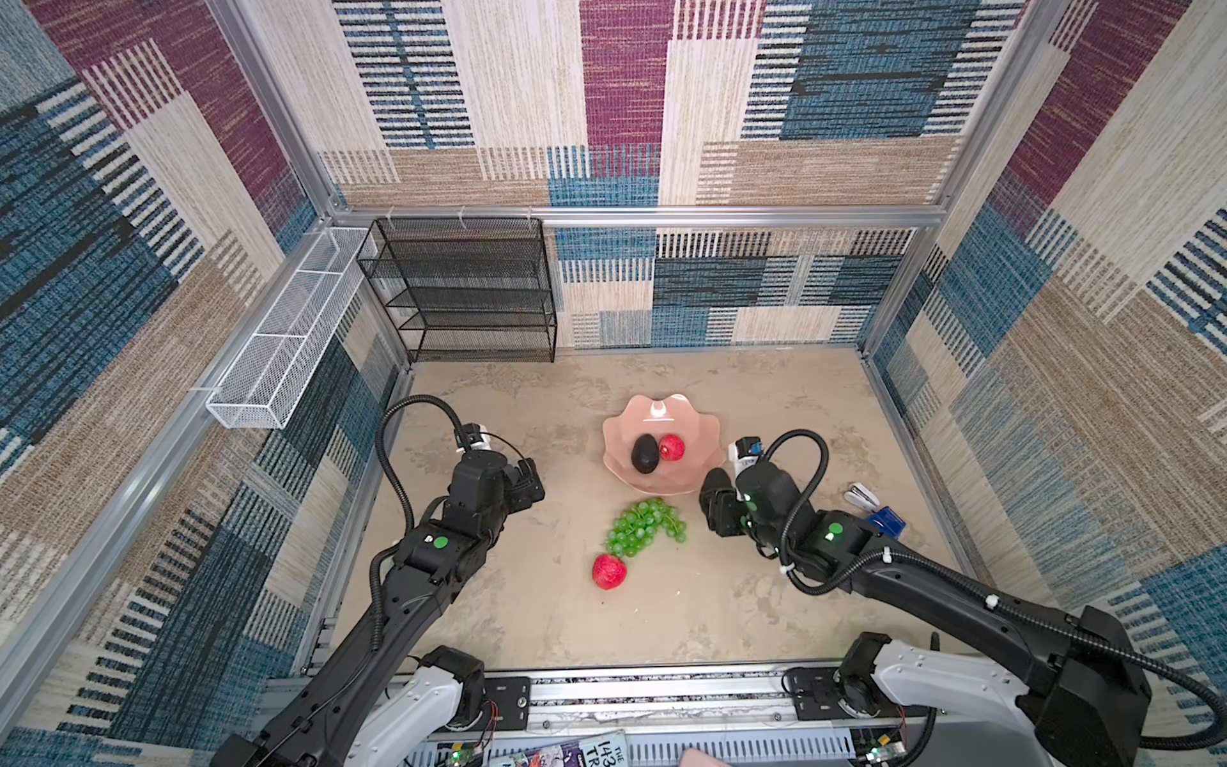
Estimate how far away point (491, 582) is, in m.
0.88
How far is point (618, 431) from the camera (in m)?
1.03
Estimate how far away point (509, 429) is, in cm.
110.2
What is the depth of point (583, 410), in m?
1.13
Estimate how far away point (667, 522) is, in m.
0.92
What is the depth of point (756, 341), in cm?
126.8
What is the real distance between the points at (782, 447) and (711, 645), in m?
0.36
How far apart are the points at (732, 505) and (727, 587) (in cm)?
23.0
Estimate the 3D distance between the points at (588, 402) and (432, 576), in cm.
65.9
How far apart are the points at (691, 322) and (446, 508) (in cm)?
81.1
